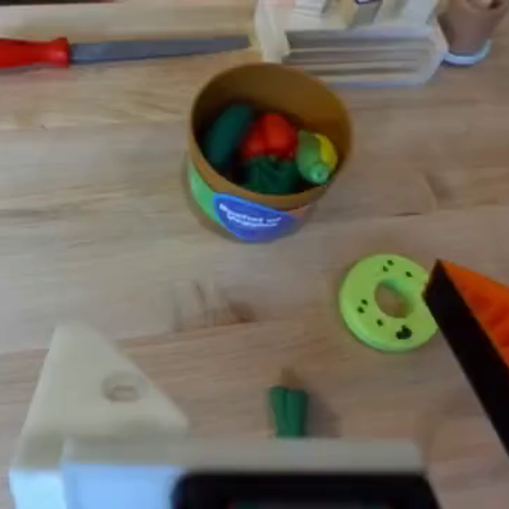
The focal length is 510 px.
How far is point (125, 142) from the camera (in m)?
0.523
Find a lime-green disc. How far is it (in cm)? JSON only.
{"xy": [390, 332], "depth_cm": 44.1}
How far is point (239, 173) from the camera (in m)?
0.451
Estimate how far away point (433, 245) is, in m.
0.501
